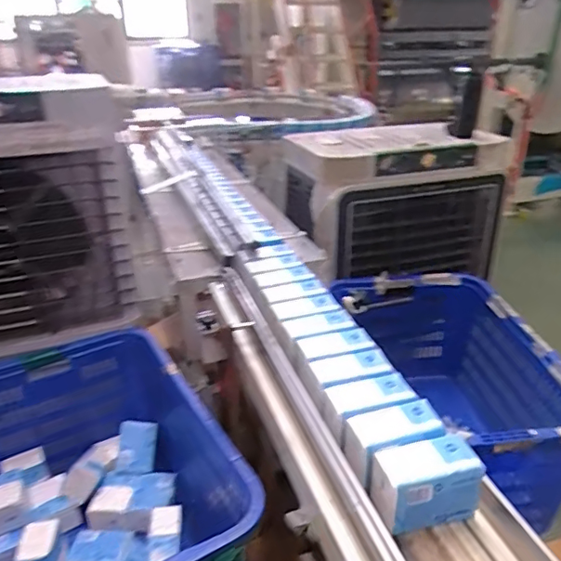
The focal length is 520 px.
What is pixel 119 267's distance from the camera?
4.621 feet

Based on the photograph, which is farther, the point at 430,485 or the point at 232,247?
the point at 232,247

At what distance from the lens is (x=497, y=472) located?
3.448 ft

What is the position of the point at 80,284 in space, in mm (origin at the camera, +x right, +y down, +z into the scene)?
(-542, 11, 1417)

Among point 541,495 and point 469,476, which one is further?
point 541,495

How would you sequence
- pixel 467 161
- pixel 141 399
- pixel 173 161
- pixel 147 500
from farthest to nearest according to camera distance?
1. pixel 173 161
2. pixel 467 161
3. pixel 141 399
4. pixel 147 500

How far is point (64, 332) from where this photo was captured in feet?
4.612

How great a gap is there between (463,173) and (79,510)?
1.447 m

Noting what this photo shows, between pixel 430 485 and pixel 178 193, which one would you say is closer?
pixel 430 485

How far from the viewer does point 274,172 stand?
2.788m

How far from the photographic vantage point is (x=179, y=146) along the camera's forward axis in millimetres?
2171

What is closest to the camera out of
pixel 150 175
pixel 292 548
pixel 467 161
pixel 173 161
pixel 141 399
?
pixel 292 548

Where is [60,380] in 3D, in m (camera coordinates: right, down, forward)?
(-0.546, 0.248, 1.301)

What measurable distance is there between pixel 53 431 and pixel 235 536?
72.2cm

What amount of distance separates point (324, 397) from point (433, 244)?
1.094 meters

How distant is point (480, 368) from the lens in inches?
61.02

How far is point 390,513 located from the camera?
631 millimetres

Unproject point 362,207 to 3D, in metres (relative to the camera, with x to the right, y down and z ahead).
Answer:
(0.252, -0.223, 1.603)

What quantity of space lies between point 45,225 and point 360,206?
2.905 feet

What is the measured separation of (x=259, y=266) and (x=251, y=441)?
0.375 m

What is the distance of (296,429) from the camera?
81.4 cm

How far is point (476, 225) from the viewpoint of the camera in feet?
5.696

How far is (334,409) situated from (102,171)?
88.9 centimetres
